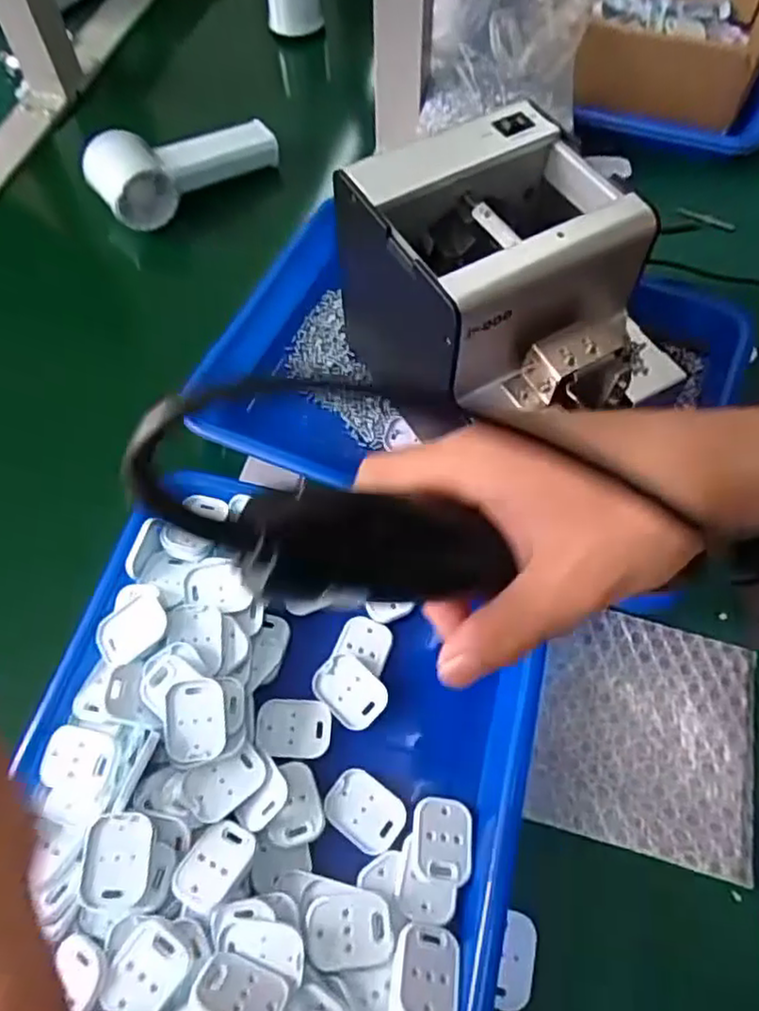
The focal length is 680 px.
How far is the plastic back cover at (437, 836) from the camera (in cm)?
34.0
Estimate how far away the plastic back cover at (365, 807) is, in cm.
35.0
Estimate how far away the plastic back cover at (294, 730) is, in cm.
36.9
